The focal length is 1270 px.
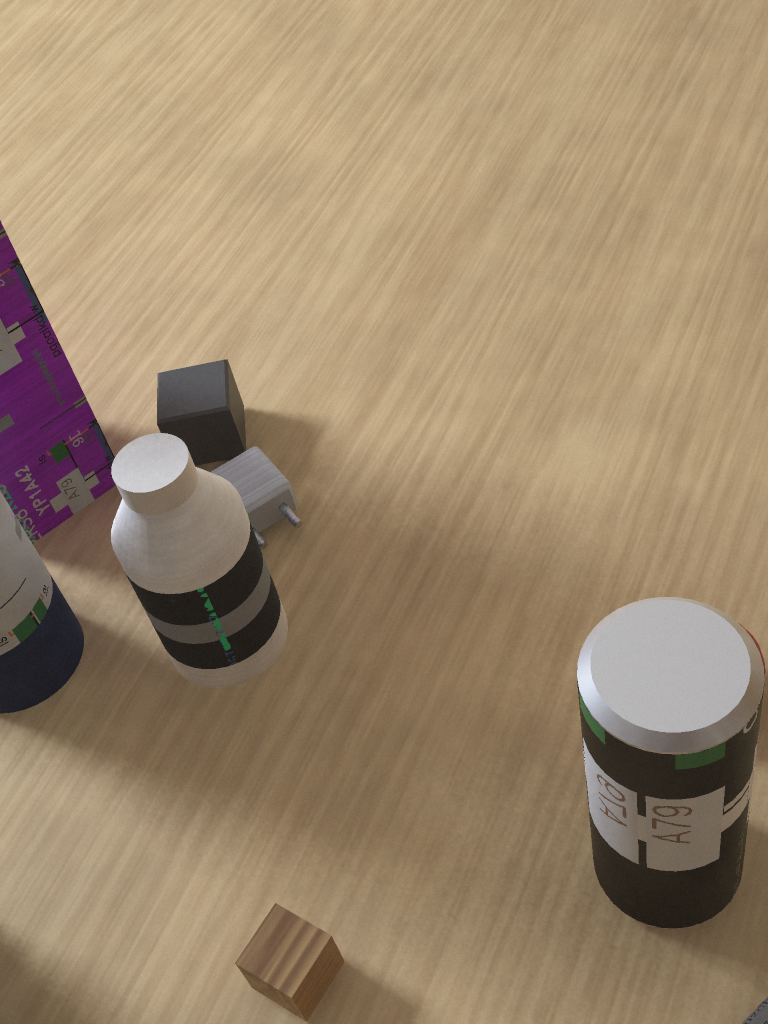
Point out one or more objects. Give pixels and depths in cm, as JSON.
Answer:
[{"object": "bottle", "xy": [195, 564], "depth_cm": 48.7}, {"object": "cube", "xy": [290, 961], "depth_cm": 44.1}]

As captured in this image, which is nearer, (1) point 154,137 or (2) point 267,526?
(2) point 267,526

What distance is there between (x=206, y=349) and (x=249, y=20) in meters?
0.346

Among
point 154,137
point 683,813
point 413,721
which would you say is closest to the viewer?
point 683,813

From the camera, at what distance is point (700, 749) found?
0.351m

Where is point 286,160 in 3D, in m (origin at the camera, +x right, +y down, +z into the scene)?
(-0.061, -0.220, 0.795)

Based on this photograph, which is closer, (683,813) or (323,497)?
(683,813)

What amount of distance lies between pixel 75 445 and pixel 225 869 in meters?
0.221

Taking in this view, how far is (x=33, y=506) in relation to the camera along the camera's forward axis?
60.8 cm

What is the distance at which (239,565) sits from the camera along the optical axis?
0.504 meters

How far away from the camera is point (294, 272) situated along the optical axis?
0.723 m

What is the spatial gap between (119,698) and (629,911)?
0.235m

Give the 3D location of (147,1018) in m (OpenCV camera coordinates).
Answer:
(-0.086, 0.184, 0.462)

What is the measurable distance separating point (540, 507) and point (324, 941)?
0.226 m

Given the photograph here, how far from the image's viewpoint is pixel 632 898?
0.438 meters

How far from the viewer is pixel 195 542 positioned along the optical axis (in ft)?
1.593

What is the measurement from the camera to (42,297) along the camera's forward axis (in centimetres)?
74.6

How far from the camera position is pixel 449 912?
46.8 cm
